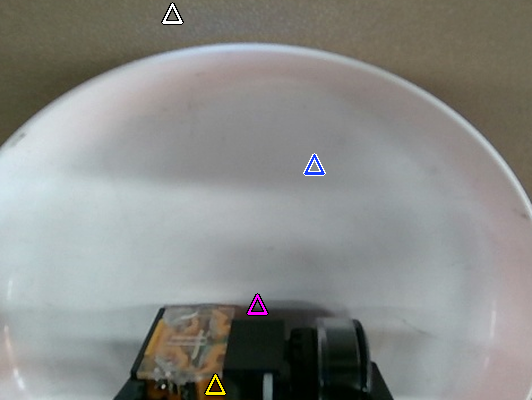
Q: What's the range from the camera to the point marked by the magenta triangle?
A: 14.8 centimeters
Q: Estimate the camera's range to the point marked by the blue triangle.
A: 13.2 centimeters
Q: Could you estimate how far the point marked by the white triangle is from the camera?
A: 12.4 centimeters
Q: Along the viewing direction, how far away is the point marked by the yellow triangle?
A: 11.8 centimeters
